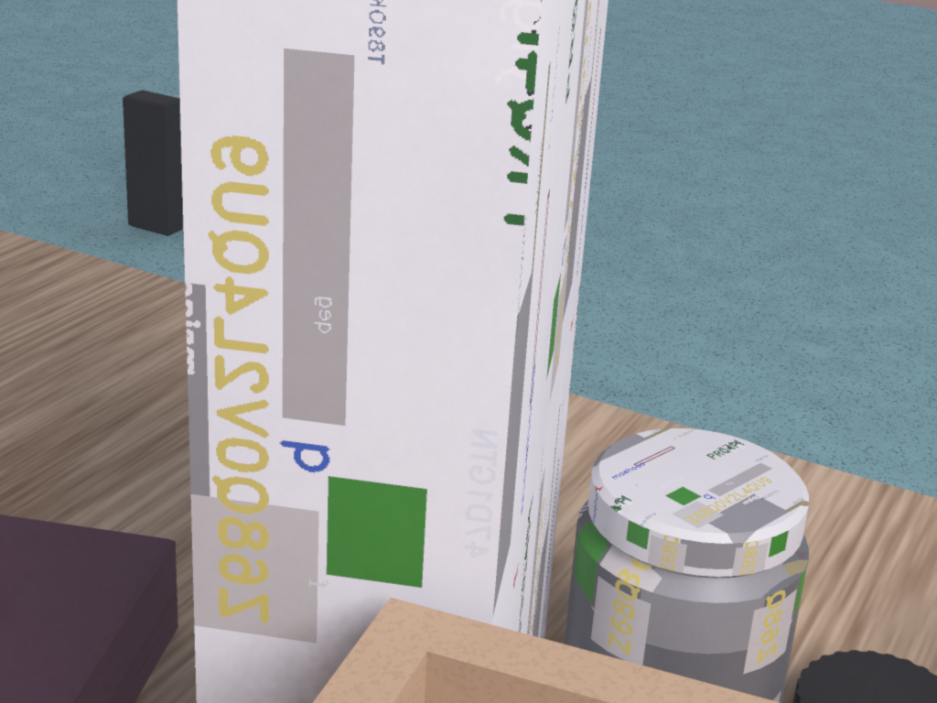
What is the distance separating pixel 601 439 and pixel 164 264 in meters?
1.766

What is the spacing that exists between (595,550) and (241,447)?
202 mm

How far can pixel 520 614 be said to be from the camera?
340mm

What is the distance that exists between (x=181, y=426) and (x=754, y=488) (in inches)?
11.78

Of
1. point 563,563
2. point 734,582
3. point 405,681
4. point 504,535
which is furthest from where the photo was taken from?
point 563,563

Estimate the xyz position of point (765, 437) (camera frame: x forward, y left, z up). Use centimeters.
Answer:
(193.7, -38.7, -11.2)

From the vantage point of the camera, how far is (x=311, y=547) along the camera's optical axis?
258 mm

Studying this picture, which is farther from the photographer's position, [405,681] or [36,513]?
[36,513]

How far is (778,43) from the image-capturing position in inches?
152.67

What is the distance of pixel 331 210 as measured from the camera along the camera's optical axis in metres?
0.231

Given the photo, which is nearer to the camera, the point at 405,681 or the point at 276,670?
the point at 405,681

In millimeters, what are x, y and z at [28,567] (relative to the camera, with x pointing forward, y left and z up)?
(481, 142, -70)

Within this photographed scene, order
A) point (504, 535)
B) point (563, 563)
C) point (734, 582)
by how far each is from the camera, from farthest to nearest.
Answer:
point (563, 563) > point (734, 582) > point (504, 535)

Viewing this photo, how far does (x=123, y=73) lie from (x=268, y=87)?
3.188m

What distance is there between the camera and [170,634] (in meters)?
0.510

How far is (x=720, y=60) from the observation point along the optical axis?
12.074 feet

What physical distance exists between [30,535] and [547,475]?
0.661 feet

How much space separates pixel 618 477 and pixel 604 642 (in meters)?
0.049

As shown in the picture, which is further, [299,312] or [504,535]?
[504,535]

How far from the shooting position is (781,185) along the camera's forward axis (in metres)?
2.851

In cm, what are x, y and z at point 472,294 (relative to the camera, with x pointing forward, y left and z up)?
(23.3, -0.1, 0.9)

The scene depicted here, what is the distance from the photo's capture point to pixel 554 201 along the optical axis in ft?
0.943

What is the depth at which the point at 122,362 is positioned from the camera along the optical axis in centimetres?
70.1
